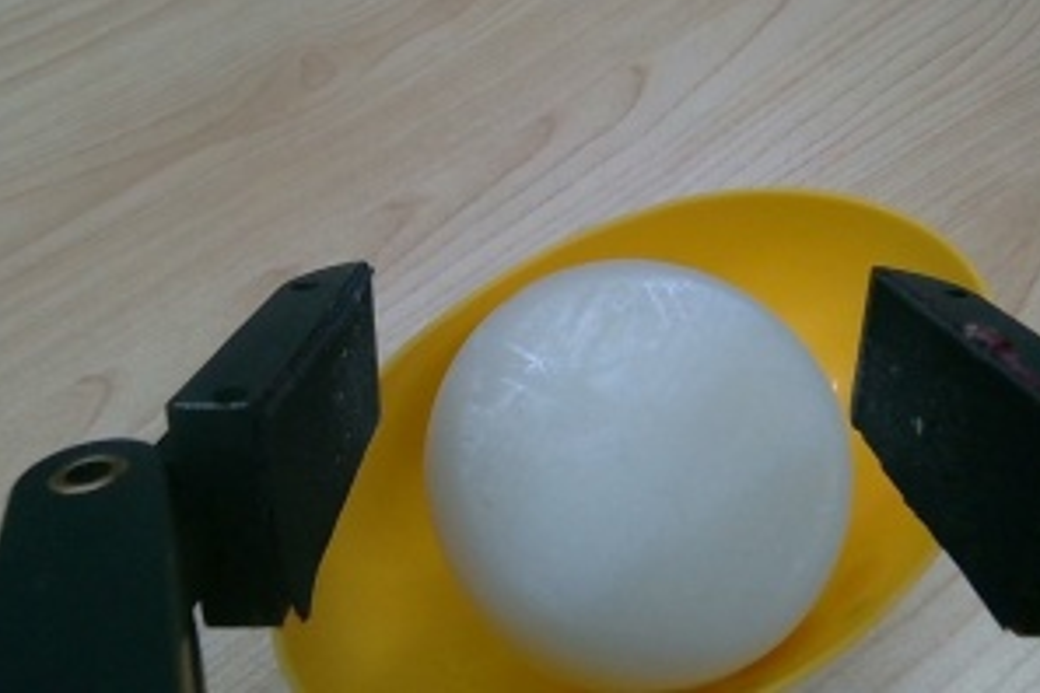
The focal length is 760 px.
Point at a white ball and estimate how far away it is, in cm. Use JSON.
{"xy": [639, 474], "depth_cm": 10.5}
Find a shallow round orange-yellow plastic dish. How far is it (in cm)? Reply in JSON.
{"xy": [397, 631], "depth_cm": 12.0}
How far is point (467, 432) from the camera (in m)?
0.112
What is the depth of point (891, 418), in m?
0.094
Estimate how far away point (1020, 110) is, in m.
0.219
